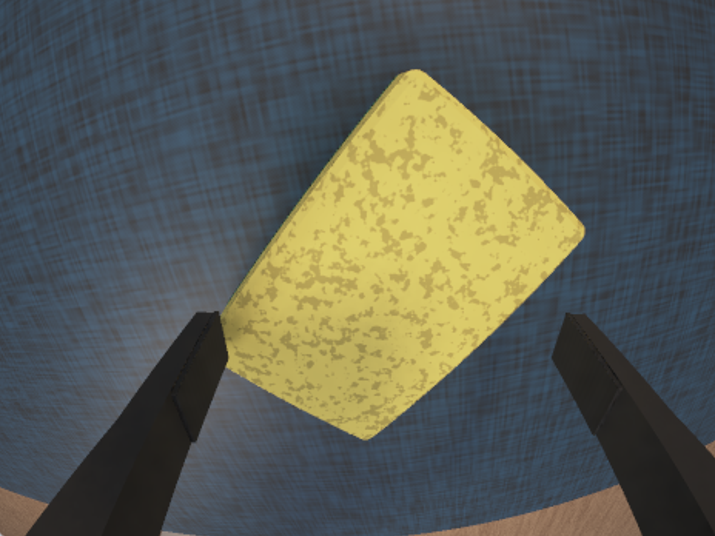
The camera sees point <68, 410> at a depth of 17.0 centimeters.
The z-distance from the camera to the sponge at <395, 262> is 9.6 centimeters.
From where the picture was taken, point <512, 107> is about 10.6 centimeters away.
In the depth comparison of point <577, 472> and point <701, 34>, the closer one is point <701, 34>.
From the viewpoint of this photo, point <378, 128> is 8.2 centimeters away.
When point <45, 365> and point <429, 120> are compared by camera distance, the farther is point <45, 365>.
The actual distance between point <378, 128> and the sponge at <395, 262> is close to 3.2 centimeters.
